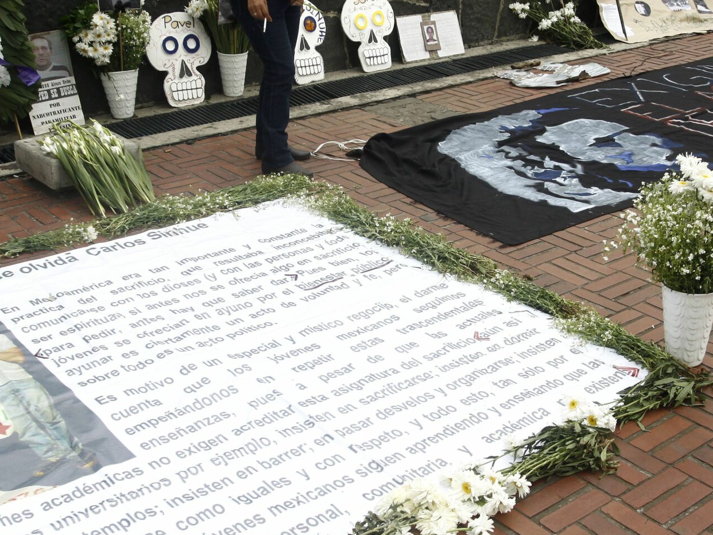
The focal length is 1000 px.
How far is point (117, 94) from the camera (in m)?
6.441
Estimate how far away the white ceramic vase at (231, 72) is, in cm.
696.9
